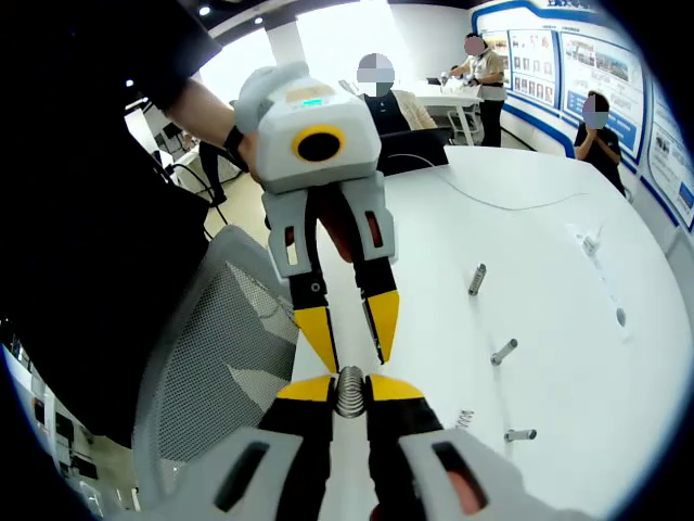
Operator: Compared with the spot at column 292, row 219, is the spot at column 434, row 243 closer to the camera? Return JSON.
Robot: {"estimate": false}
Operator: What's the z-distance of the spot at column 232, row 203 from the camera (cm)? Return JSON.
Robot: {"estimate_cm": 240.4}
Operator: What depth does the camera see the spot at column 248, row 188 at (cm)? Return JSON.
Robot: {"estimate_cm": 256.7}
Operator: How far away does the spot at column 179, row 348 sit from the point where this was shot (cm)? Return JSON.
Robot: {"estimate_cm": 20.4}
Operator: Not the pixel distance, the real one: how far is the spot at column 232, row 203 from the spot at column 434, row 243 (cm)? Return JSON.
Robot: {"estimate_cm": 266.7}
